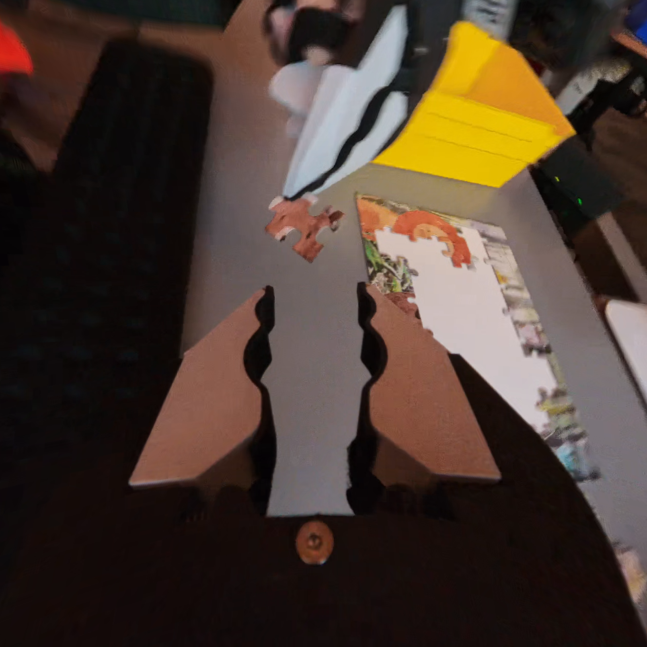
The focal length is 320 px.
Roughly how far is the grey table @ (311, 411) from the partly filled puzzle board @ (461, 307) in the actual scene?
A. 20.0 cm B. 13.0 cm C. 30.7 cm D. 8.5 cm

A

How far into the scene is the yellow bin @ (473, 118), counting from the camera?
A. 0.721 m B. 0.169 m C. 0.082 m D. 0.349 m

D

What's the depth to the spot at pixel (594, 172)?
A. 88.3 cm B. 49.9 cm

B

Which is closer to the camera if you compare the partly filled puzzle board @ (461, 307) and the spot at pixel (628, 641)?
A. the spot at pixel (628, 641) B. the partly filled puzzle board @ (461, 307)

A

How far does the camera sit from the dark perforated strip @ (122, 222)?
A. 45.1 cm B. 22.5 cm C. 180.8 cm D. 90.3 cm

B

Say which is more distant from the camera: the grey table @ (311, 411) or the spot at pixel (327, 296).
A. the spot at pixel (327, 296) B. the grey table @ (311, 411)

A

